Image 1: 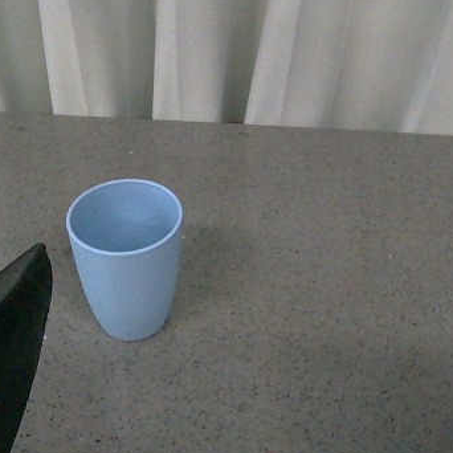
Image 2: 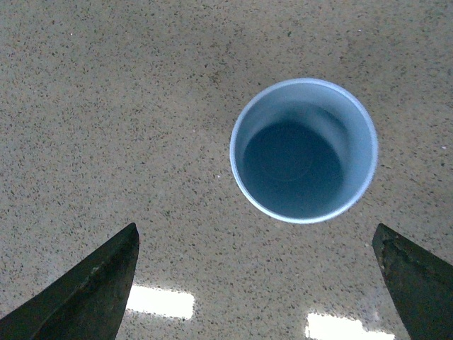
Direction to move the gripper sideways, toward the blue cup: right.
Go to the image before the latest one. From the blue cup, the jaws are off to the right as seen in the photo.
